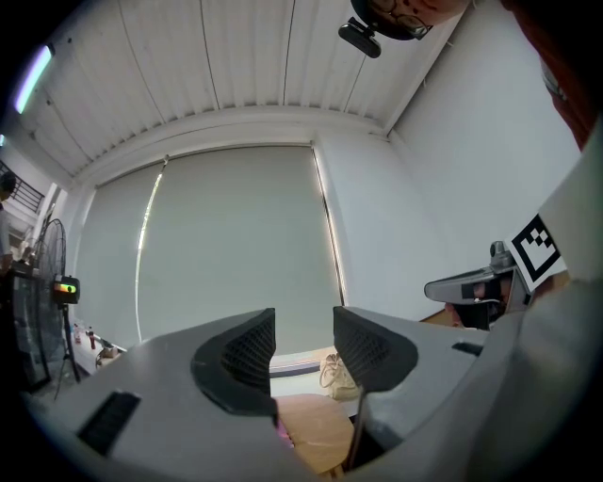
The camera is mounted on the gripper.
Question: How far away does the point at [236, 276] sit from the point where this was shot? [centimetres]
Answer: approximately 97.3 centimetres

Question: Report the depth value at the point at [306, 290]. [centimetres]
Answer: approximately 101.8 centimetres

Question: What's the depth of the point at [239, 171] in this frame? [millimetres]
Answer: approximately 1260 millimetres

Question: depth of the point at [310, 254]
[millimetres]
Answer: approximately 1107 millimetres

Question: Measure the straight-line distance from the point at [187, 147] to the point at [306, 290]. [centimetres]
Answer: approximately 197.6 centimetres

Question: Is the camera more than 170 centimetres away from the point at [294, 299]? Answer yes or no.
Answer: no

